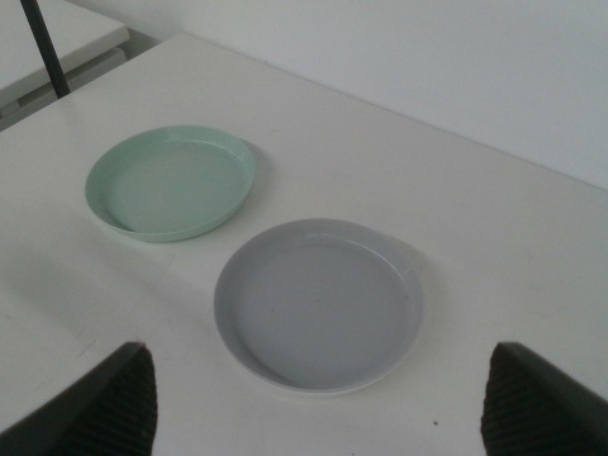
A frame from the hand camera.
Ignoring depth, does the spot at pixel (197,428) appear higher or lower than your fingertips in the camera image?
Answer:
lower
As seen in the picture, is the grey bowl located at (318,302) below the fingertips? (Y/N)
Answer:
N
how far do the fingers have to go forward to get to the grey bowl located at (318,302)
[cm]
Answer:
36.4 cm
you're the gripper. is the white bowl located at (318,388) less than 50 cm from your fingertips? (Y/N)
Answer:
Y
